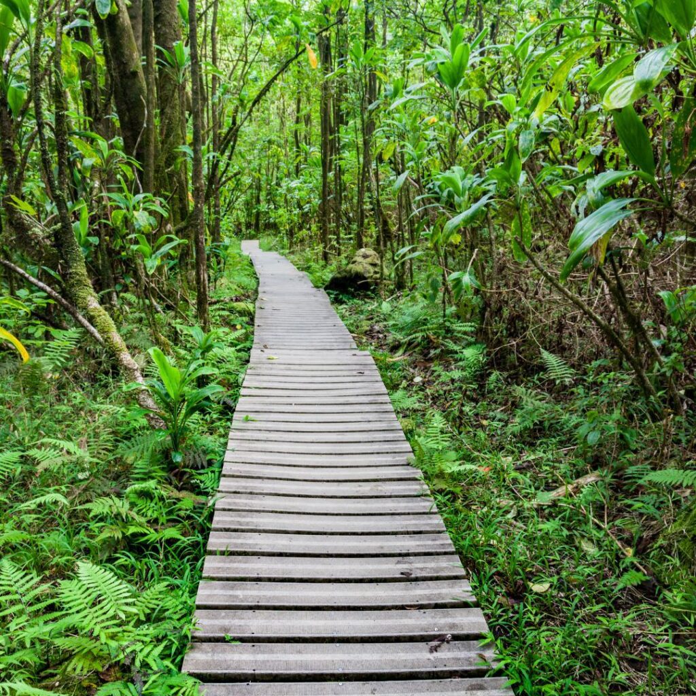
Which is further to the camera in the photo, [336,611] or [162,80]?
[162,80]

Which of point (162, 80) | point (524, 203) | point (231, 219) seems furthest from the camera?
point (231, 219)

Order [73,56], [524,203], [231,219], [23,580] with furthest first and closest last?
[231,219] > [73,56] > [524,203] > [23,580]

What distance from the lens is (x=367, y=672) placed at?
6.40 feet

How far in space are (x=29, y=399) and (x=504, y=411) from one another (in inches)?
148

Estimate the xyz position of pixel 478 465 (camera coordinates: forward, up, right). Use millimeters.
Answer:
(3467, -824, 909)

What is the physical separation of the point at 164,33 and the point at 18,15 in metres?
3.76

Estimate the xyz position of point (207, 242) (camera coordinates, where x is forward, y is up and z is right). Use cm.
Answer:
(848, 179, -240)

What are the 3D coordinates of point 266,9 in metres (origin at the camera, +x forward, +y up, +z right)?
(7.31, 4.99, -1.20)

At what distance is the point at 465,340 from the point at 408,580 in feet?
11.1

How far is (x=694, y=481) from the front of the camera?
2455mm

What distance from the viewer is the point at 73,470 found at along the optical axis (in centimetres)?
306

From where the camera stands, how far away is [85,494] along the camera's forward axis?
110 inches

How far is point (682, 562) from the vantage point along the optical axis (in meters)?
2.38

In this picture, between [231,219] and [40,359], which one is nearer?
[40,359]

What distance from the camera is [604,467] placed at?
3.24 metres

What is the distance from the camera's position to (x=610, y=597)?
7.73 feet

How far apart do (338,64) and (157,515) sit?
34.6 feet

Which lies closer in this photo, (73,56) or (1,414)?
(1,414)

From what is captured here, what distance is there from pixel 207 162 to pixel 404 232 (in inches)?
148

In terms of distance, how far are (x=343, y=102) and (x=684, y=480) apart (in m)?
9.43

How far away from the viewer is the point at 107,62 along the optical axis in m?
4.99

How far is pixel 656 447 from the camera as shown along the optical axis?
3.00 metres
